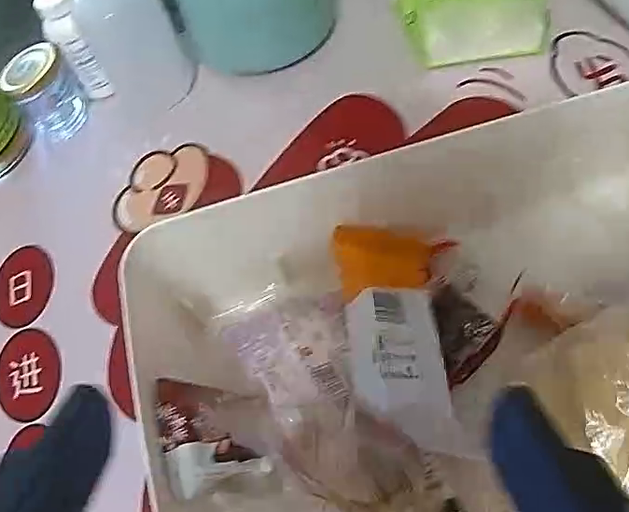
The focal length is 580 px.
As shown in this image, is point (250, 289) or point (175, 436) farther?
point (250, 289)

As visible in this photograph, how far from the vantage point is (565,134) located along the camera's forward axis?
0.905ft

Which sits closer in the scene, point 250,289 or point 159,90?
point 250,289

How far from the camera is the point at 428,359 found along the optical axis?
0.807ft

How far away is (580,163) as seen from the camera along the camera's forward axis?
0.991ft

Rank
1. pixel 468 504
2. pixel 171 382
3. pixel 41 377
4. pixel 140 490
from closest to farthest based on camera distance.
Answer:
pixel 468 504 < pixel 171 382 < pixel 140 490 < pixel 41 377

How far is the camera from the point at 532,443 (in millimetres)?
92

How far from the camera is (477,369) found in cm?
28.3

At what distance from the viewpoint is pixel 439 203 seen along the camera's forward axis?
0.301 m

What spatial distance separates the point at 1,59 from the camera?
434 millimetres

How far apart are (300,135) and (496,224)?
14.8 cm

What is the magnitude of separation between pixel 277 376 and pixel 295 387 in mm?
11

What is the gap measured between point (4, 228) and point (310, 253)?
254 mm

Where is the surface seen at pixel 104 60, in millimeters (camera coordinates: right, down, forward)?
(-150, -141, 378)

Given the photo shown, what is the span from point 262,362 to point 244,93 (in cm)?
22.6

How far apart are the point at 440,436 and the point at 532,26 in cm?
29.7

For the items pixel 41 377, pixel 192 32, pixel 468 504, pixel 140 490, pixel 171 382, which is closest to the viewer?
pixel 468 504

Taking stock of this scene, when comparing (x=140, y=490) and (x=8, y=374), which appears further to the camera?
(x=8, y=374)

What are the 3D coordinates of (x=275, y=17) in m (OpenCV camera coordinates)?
(-0.027, -0.168, 0.381)

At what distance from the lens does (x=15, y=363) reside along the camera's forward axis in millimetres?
341

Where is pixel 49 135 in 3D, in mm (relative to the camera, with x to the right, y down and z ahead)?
(-217, -99, 430)

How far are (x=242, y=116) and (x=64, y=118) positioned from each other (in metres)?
0.150

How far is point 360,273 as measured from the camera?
11.15 inches
